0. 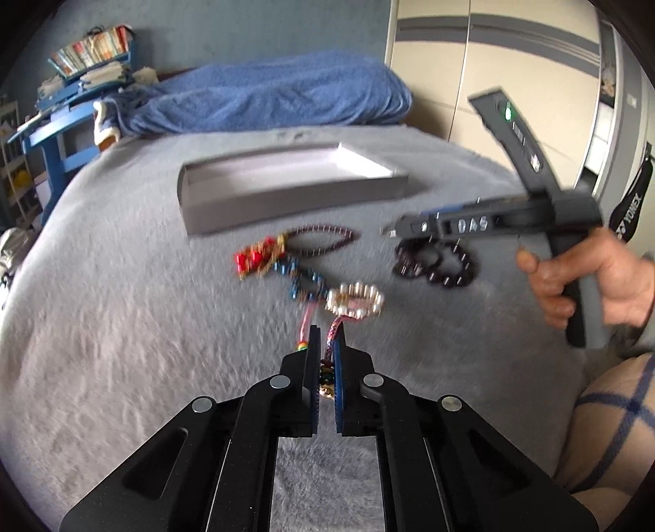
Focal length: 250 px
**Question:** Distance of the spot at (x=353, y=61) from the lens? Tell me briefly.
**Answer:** Estimated at 92 centimeters.

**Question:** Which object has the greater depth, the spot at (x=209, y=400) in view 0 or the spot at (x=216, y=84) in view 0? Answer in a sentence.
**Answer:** The spot at (x=216, y=84) in view 0 is more distant.

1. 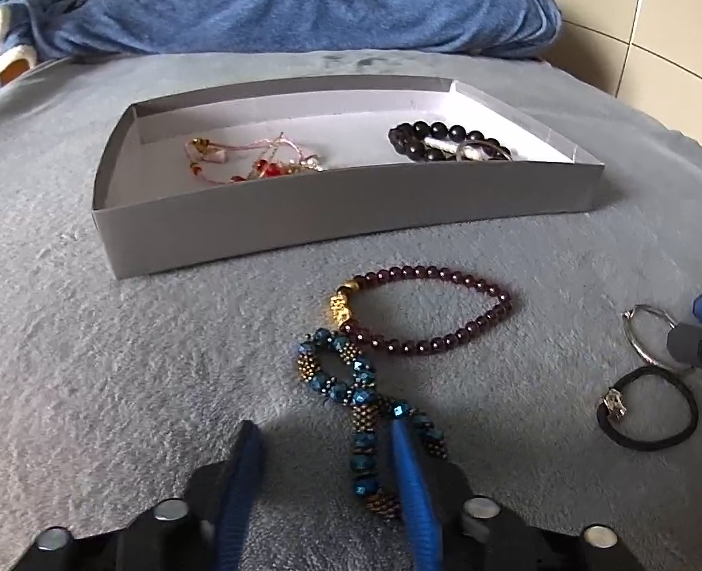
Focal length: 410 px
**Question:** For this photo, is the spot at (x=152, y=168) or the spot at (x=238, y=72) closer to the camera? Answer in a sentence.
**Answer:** I'd say the spot at (x=152, y=168).

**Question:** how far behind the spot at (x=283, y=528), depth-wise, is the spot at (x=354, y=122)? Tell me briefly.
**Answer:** Approximately 23 centimeters.

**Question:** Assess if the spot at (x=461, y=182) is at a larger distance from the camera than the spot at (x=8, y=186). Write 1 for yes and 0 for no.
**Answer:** 0

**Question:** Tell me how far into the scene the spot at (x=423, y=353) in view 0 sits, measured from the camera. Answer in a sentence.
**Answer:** It's about 15 centimeters away.

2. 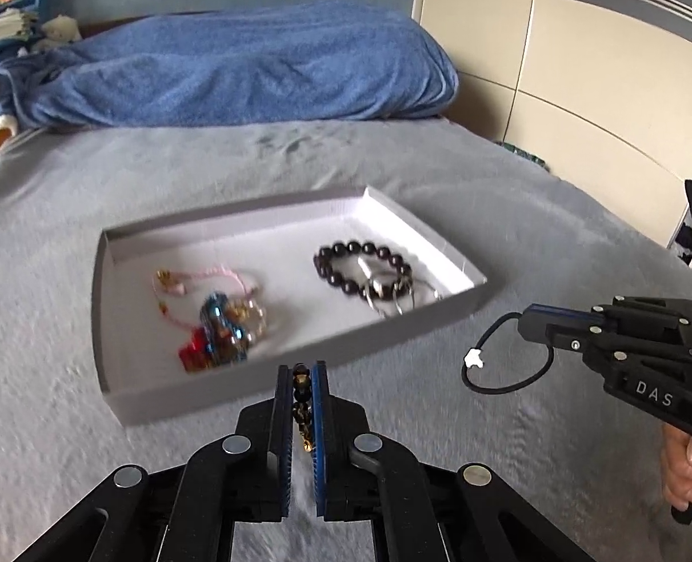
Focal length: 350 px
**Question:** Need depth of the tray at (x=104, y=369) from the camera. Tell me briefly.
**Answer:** Roughly 16 centimeters.

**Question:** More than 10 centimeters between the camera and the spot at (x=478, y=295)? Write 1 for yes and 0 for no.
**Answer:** 1

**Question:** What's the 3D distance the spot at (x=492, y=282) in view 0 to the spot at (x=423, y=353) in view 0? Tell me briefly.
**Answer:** Around 13 centimeters, point to point.

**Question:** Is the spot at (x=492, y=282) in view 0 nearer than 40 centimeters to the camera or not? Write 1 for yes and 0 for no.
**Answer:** 1

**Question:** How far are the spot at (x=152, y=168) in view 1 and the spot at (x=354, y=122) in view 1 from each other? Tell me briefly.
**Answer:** Best guess: 16 centimeters.

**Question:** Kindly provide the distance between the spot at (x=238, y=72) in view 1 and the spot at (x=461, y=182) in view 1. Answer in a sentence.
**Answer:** My estimate is 42 centimeters.

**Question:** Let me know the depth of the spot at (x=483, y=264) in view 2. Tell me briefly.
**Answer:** Somewhere near 37 centimeters.

